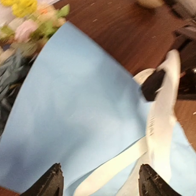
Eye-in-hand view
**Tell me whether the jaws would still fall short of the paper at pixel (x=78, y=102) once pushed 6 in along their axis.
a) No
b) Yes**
a

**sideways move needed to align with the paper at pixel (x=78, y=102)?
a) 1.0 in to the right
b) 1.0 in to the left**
b

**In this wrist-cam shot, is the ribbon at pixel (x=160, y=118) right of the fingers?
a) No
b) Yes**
b

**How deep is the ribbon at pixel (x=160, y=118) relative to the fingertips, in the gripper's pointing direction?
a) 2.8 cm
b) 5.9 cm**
b

